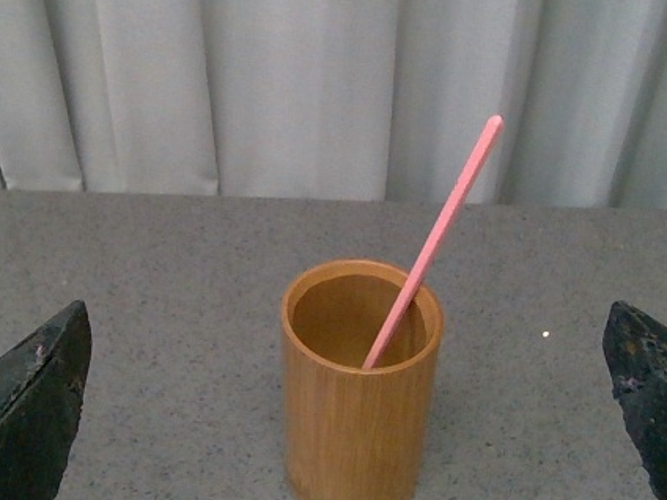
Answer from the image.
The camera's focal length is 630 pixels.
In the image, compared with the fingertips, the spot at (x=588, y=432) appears lower.
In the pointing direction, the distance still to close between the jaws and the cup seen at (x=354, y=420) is 12.6 centimeters.
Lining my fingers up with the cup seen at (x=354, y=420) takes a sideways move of 2.6 centimeters right.
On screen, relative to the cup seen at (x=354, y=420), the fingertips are higher.
